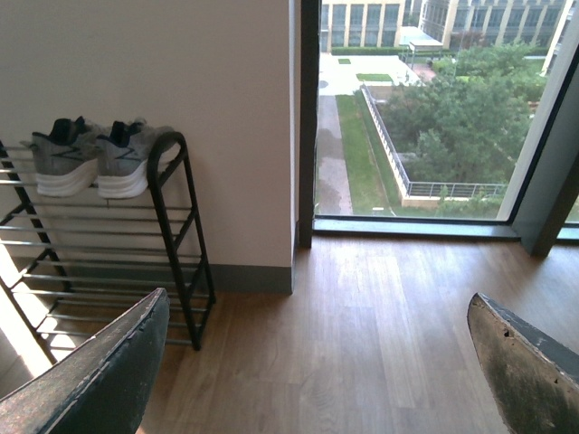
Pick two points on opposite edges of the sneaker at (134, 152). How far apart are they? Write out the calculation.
True size ≈ 14.5 cm
Endpoints: (134, 122), (134, 196)
Size in the image = 196 - 122 = 74 px
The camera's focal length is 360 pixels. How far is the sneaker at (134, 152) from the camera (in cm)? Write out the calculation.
Depth = focal length × true size / size in the image = 360 × 14.5 / 74 = 70.5 cm
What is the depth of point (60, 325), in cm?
106.0
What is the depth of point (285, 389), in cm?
87.5
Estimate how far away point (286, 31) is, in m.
0.707
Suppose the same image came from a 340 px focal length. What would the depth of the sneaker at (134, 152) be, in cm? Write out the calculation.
Depth = focal length × true size / size in the image = 340 × 14.5 / 74 = 66.6 cm
